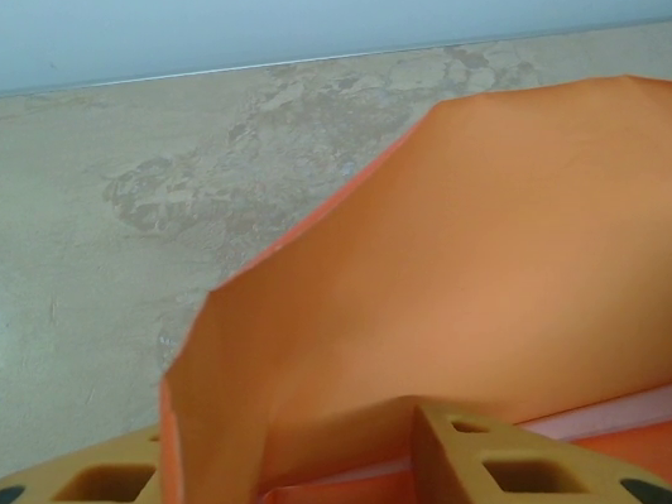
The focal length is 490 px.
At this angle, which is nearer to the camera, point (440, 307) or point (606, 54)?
point (440, 307)

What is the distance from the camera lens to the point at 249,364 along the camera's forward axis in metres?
0.071

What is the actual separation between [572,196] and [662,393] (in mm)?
47

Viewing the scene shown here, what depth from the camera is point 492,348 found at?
8.9cm

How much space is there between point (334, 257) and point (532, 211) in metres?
0.035

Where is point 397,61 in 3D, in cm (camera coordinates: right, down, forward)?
(5.8, -18.0, 46.6)

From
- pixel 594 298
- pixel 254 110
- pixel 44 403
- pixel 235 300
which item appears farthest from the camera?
pixel 254 110

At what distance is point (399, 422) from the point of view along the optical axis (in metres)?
0.089

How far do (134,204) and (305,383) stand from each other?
0.299 m

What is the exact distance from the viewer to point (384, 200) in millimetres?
79

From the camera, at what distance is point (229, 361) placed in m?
0.067

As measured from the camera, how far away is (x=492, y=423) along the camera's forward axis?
8.3 cm

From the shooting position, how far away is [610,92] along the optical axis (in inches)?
3.29

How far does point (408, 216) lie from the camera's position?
3.18 inches

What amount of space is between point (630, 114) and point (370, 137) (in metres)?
0.318

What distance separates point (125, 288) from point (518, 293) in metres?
0.264

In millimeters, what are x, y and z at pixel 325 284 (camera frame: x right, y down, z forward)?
(-2, 5, 79)

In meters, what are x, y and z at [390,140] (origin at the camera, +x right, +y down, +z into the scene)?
(0.043, -0.088, 0.390)

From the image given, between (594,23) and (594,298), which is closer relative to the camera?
(594,298)

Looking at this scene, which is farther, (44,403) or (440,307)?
(44,403)

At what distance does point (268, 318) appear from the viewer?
0.073 meters

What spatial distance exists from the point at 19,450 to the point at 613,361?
0.262 metres

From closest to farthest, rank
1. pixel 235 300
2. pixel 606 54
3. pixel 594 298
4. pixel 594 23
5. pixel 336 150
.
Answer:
pixel 235 300, pixel 594 298, pixel 336 150, pixel 606 54, pixel 594 23
